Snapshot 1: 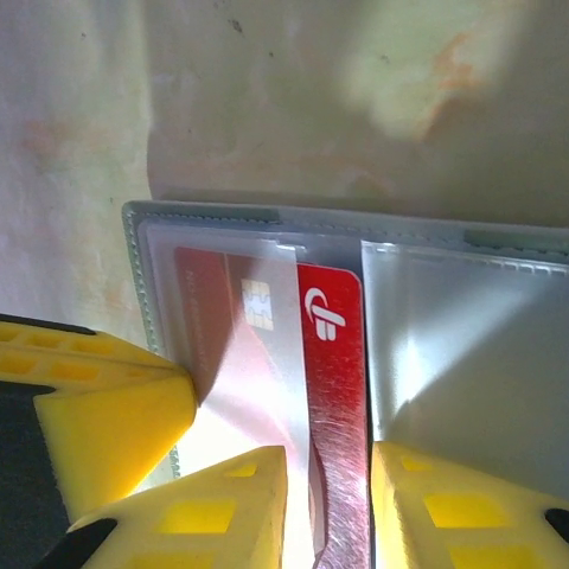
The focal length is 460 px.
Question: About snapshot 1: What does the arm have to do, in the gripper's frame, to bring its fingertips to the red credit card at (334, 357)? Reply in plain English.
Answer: Reaching the red credit card at (334, 357) means the fingers travel 1 mm right, 20 mm up and 9 mm forward.

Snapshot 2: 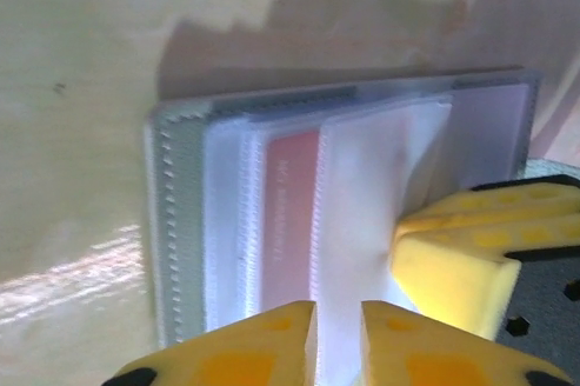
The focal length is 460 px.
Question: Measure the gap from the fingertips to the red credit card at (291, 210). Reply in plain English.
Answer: The straight-line distance between the gripper tips and the red credit card at (291, 210) is 29 mm.

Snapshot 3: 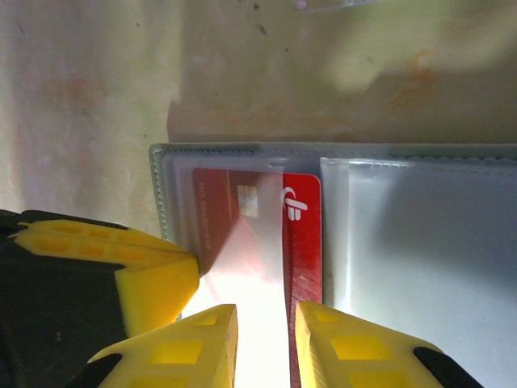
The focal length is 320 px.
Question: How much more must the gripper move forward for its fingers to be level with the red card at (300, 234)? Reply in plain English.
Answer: The remaining forward travel before the fingers are even with the red card at (300, 234) is 17 mm.

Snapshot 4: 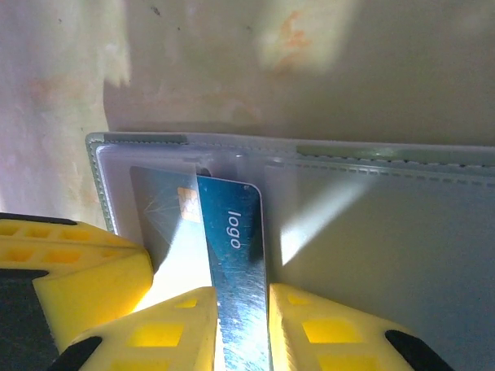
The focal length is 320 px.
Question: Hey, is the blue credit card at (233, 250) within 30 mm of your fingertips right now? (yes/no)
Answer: yes

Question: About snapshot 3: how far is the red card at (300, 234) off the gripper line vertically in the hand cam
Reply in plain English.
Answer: In the eye-in-hand camera, the up/down gap between the gripper's aim and the red card at (300, 234) is 18 mm up.

